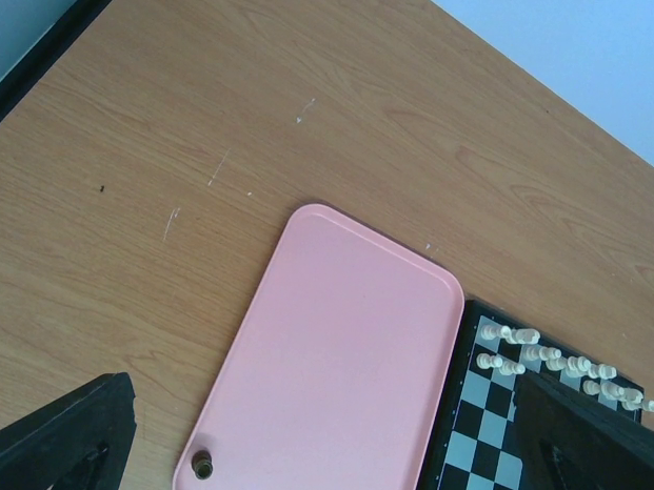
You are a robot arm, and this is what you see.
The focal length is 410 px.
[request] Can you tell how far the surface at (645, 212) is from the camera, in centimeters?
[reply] 63.6cm
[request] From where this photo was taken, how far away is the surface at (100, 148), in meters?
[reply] 0.377m
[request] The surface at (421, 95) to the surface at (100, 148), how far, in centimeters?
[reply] 38.1cm
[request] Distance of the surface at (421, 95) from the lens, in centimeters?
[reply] 53.3cm
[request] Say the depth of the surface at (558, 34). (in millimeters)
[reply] 547mm
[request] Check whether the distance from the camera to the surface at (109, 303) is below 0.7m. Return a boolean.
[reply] True
